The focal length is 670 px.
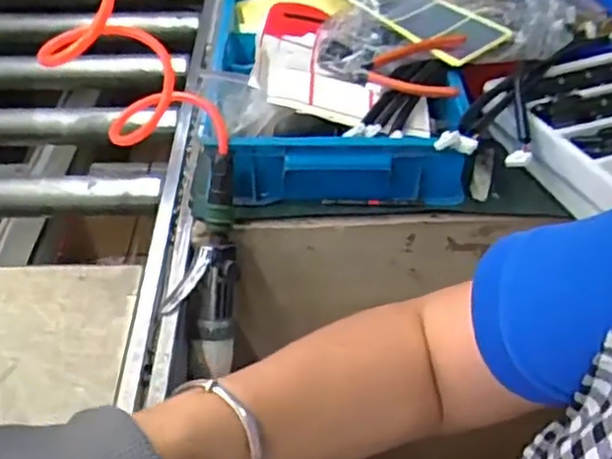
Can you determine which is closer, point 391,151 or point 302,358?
point 302,358

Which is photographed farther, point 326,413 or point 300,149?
point 300,149

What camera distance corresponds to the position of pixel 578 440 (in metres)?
0.311

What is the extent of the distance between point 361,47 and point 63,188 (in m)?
0.378

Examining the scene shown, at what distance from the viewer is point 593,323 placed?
32.7 centimetres

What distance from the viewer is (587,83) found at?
29.93 inches

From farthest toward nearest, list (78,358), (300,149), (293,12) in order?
1. (293,12)
2. (300,149)
3. (78,358)

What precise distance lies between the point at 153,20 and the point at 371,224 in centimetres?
65.0

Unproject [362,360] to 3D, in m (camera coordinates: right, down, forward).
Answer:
(0.031, 0.072, 0.366)

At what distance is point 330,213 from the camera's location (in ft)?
2.242

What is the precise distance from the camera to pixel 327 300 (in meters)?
0.753

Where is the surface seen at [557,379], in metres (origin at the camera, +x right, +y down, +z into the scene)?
(0.126, 0.075, 0.338)

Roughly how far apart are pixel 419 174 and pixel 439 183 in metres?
0.026

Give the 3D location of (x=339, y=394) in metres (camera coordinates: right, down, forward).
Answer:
(0.018, 0.087, 0.352)

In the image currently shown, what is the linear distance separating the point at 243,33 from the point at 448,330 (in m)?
0.588

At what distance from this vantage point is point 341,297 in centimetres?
75.1

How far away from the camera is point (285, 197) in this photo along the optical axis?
2.279 feet

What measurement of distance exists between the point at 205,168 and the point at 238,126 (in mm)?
55

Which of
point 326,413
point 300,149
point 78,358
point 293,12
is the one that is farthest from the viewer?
point 293,12

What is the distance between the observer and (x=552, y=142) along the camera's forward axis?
0.675 metres

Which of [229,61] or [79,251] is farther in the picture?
[79,251]

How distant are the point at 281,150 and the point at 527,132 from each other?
0.849 feet

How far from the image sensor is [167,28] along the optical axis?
1.129 meters
